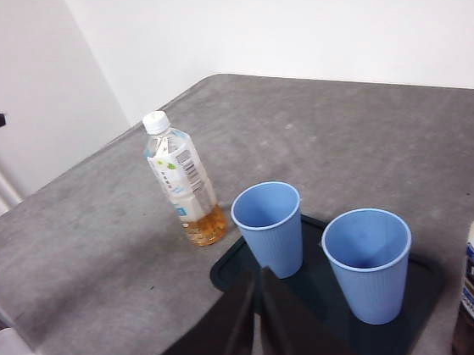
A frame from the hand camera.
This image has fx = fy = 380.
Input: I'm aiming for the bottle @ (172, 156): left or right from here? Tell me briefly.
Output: left
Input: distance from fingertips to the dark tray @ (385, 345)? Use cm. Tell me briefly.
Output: Estimated at 32.9 cm.
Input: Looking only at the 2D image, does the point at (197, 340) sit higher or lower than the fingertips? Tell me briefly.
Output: The point at (197, 340) is lower in the 2D image.
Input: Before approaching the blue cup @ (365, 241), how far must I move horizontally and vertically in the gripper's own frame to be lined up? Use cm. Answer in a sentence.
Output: To line the gripper up with the blue cup @ (365, 241) in its own frame, it should move 12.2 cm right and 13.5 cm down.
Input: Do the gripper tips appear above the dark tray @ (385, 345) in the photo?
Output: Yes.
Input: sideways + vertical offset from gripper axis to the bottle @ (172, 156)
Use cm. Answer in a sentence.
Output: To center the bottle @ (172, 156) on the tool axis, the gripper moves 10.2 cm left and 6.0 cm down.
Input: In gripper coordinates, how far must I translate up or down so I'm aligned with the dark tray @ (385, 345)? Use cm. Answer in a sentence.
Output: The TCP, moving up or down in gripper coordinates to center on the dark tray @ (385, 345), needs to go 22.0 cm down.
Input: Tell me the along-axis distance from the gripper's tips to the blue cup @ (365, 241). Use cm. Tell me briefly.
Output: The blue cup @ (365, 241): 26.9 cm.
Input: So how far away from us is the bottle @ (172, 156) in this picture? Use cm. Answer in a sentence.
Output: It's about 47.1 cm away.
